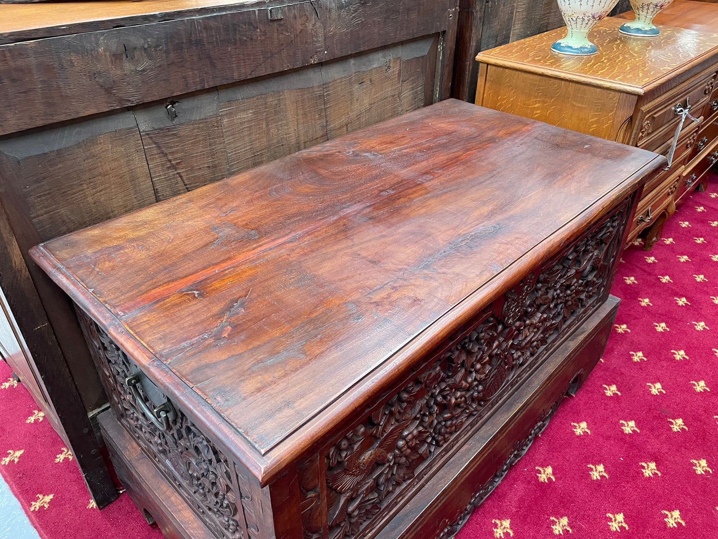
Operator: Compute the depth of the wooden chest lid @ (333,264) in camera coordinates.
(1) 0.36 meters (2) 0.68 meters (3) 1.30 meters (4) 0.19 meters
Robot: (3) 1.30 meters
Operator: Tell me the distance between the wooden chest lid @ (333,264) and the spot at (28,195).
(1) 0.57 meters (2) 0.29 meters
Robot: (1) 0.57 meters
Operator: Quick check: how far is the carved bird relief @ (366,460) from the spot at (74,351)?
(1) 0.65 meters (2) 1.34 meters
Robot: (1) 0.65 meters
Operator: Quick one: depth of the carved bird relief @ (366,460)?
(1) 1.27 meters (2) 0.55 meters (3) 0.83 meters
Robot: (1) 1.27 meters
